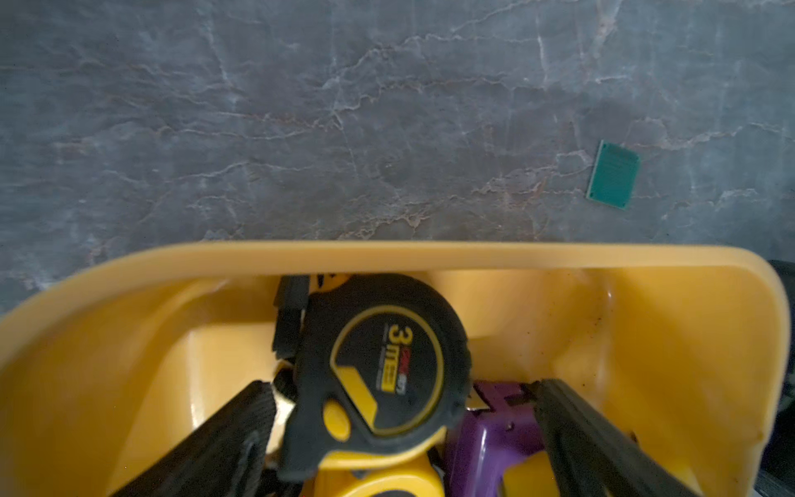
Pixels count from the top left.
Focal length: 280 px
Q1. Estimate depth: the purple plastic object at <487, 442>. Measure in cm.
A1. The purple plastic object at <487, 442> lies at roughly 12.4 cm from the camera.

